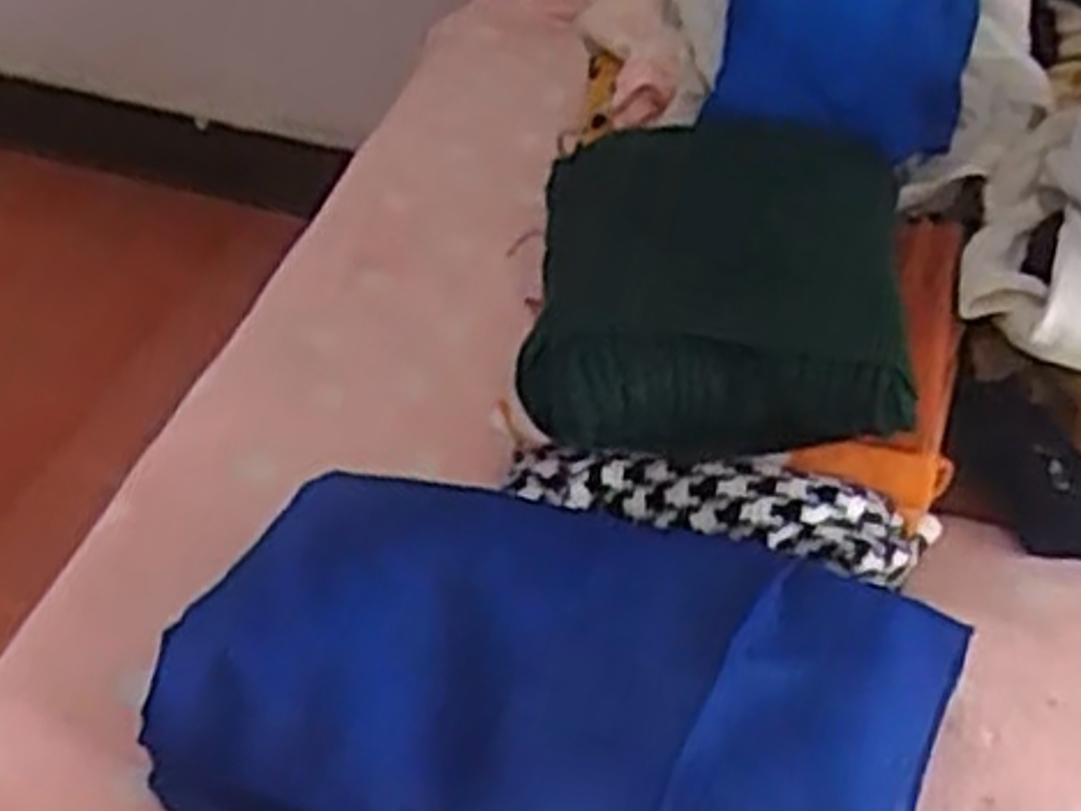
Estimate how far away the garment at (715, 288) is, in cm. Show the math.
Opposite edges: (516, 362), (911, 365)
True size ≈ 20.5 cm
Size in the image = sqrt((911 - 516)^2 + (365 - 362)^2) = 395 px
Focal length ≈ 1490 px
Distance from the camera = focal length * true size / size in the image = 1490 * 20.5 / 395 = 77.3 cm
